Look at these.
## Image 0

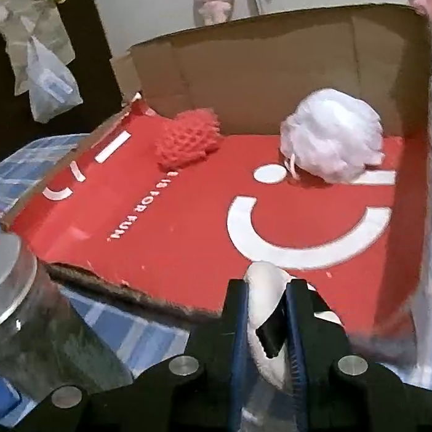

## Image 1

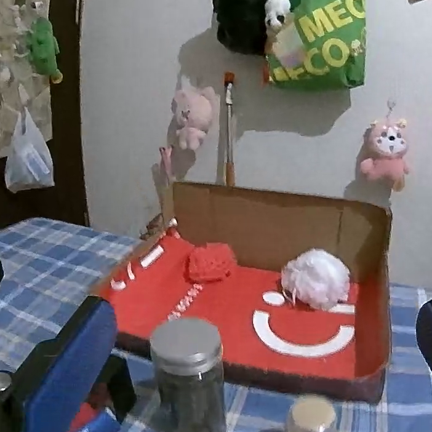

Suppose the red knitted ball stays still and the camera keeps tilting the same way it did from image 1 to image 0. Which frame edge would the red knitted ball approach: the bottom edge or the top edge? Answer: the top edge
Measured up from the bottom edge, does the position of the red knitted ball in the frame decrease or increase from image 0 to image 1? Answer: decrease
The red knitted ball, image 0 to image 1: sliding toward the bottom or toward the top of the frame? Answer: toward the bottom
